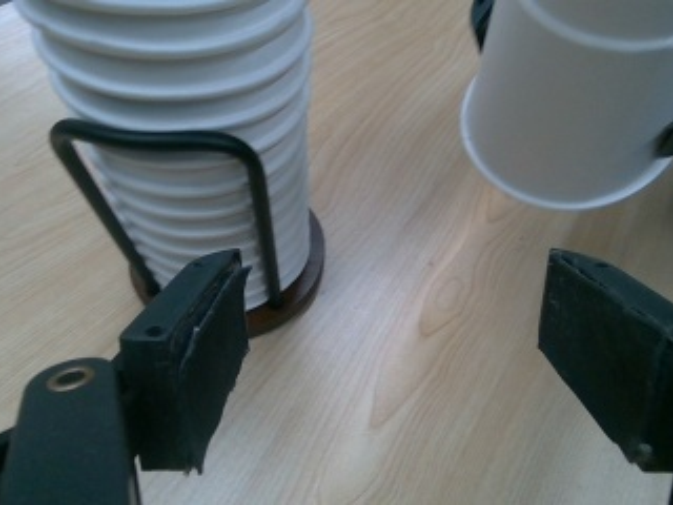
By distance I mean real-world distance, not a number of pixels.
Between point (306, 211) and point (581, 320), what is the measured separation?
0.518ft

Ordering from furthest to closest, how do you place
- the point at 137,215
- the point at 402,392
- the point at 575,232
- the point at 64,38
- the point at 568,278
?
1. the point at 575,232
2. the point at 402,392
3. the point at 137,215
4. the point at 64,38
5. the point at 568,278

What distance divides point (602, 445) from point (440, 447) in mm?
80

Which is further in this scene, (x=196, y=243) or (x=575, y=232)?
(x=575, y=232)

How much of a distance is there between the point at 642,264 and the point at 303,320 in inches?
8.51

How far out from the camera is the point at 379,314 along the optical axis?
0.825ft

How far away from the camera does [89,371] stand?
0.213 ft

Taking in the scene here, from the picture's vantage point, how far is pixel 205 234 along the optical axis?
7.15 inches

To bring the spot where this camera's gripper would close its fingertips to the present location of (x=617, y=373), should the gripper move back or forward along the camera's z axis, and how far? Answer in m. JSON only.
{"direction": "back", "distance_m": 0.036}

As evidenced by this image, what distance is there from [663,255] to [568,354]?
257 mm

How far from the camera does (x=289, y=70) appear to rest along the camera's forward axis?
0.487 ft

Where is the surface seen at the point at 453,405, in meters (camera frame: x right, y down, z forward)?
(0.058, 0.076, 0.224)

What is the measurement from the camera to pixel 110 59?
12.6 cm

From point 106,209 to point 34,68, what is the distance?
0.860 feet

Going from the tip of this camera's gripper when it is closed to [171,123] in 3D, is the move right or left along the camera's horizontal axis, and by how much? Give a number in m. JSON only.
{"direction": "left", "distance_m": 0.062}

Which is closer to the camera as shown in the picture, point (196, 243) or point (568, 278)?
point (568, 278)

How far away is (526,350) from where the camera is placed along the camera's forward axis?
24.3cm

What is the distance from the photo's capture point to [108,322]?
24.0 centimetres

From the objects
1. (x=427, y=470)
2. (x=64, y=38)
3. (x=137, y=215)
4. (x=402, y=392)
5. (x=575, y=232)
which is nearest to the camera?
(x=64, y=38)

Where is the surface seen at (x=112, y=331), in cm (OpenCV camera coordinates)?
(-11.5, 4.1, 23.7)

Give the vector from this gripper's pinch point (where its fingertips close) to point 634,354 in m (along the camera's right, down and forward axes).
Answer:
(0.037, 0.009, -0.040)

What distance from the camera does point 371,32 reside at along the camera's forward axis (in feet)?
1.387

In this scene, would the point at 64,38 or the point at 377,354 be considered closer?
the point at 64,38

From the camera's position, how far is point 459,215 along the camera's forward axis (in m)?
0.298

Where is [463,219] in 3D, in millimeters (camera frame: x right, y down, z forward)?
(83, -21, 296)

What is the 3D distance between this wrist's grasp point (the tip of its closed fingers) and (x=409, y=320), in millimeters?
143

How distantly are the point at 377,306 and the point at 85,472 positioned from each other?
0.695 ft
